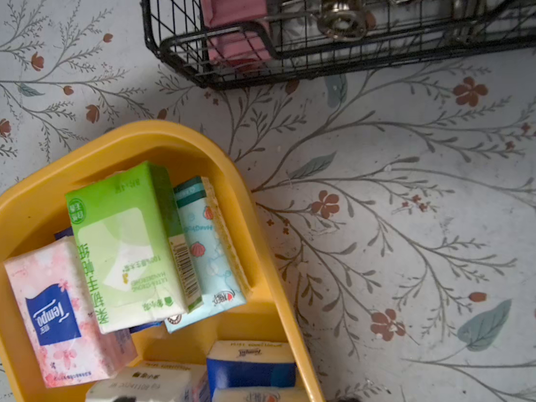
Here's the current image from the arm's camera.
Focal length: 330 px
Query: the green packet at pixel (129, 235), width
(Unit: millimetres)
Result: 56
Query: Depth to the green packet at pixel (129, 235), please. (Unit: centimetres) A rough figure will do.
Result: 17
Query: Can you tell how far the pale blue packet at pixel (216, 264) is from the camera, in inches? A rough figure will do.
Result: 7
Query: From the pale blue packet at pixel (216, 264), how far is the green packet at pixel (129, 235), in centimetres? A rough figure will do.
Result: 5
